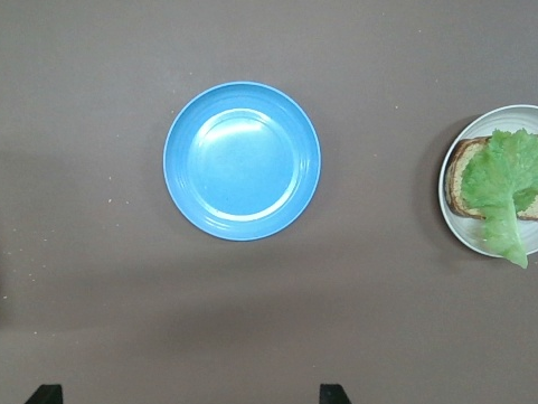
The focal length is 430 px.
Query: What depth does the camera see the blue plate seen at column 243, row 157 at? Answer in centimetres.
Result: approximately 56.3 centimetres
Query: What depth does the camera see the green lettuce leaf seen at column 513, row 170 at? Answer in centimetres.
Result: approximately 52.5 centimetres
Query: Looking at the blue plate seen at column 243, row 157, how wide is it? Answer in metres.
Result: approximately 0.199 metres
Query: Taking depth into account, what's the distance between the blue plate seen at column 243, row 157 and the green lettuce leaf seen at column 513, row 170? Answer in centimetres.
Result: approximately 33.2 centimetres
